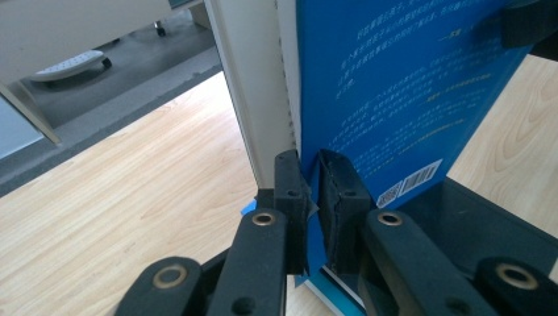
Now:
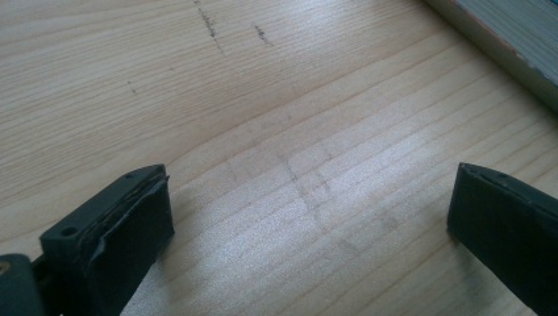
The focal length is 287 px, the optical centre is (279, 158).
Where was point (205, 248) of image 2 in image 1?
out of view
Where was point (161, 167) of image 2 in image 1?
on the gripper
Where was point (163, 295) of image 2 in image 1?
out of view
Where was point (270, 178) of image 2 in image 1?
out of view
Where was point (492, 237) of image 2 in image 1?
on the gripper
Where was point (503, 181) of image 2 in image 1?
on the gripper
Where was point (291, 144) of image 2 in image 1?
out of view
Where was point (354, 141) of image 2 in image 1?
out of view
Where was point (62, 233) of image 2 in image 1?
on the gripper
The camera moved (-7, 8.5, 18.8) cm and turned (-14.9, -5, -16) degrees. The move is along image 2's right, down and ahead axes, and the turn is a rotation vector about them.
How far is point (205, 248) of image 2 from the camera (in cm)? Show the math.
Match in image 1: out of view, so can't triangulate
Depth ≈ 9.5 cm
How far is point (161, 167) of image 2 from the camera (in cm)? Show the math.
Match in image 1: it moves with the camera, so can't triangulate
Depth ≈ 8.2 cm
